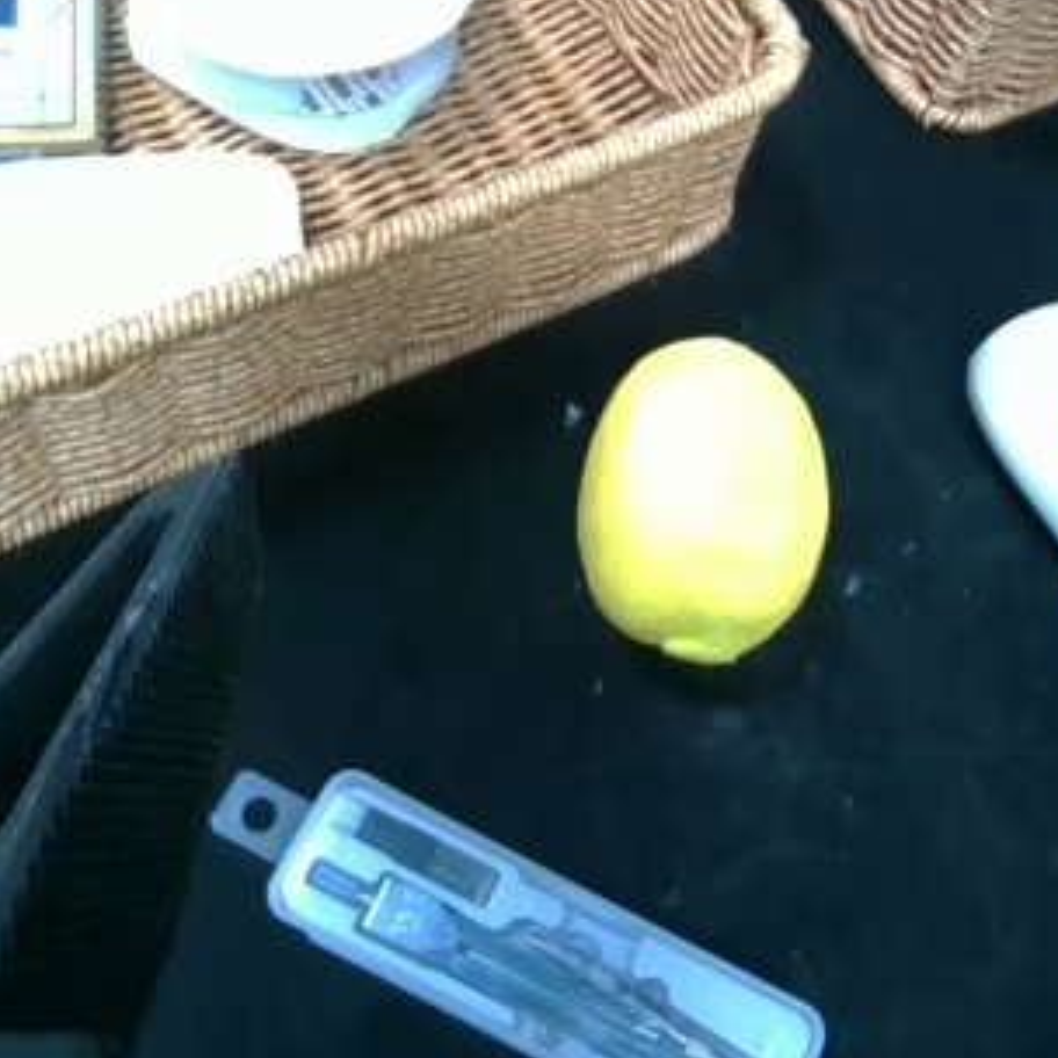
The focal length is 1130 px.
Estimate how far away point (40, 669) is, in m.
0.086
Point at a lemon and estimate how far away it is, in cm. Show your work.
Location: (708, 461)
Opposite edges: (703, 339), (703, 662)
Size in pixels = 662 - 339 = 323 px
Physical size ≈ 7.8 cm
Distance = focal length × physical size / size in pixels = 1130 × 7.8 / 323 = 27.3 cm
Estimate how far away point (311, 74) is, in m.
0.301
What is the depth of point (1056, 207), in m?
0.385
